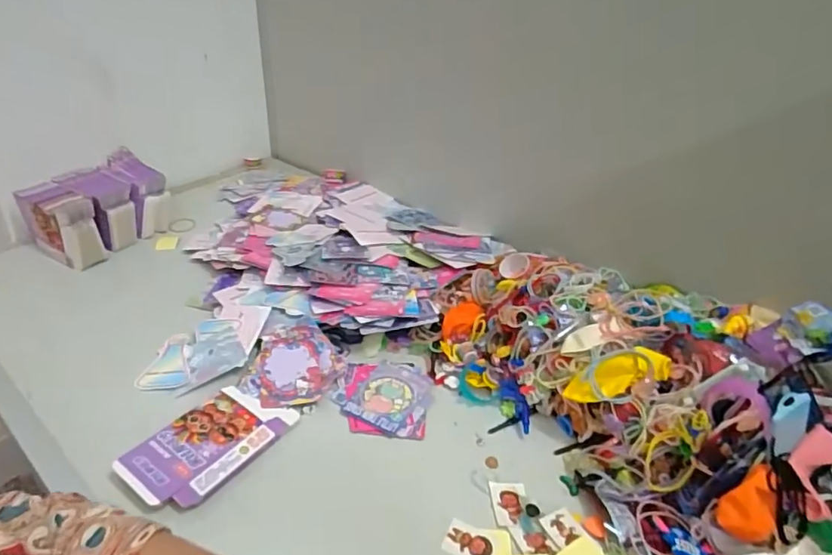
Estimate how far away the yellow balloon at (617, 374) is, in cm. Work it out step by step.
Endpoints: (563, 397), (668, 357)
Real size: about 10.0 cm
Apparent size = sqrt((668 - 563)^2 + (397 - 357)^2) = 112 px
Focal length: about 540 px
Distance = focal length * real size / apparent size = 540 * 10.0 / 112 = 48.2 cm
